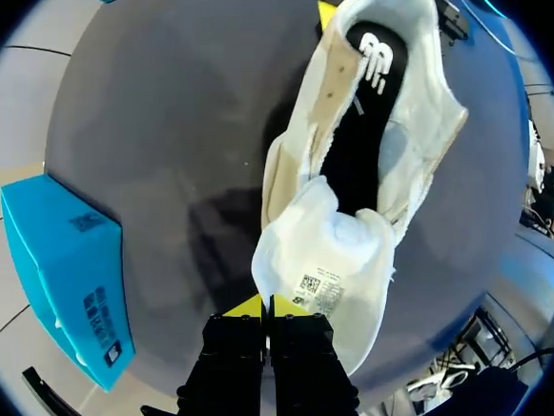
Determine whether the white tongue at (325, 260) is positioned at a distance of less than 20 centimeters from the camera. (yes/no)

yes

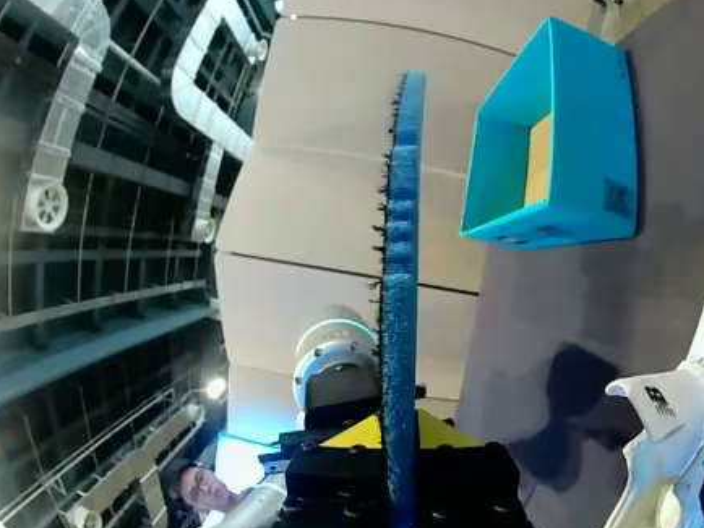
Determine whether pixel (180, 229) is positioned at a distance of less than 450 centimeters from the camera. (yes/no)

no

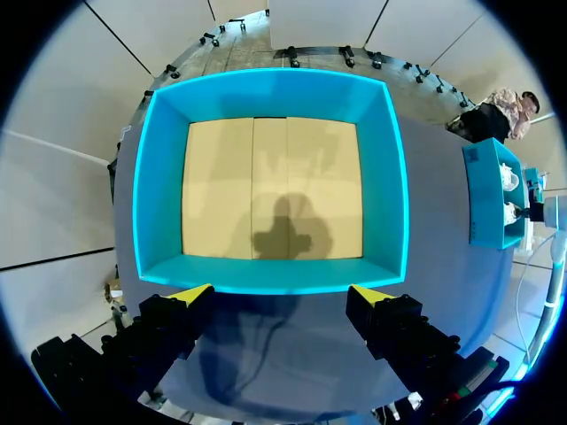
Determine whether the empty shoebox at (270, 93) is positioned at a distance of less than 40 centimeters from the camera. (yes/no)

yes

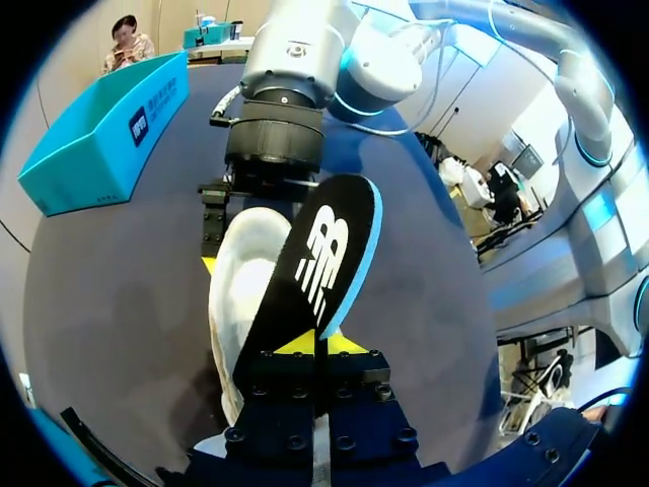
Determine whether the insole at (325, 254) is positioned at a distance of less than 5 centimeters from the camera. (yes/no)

no

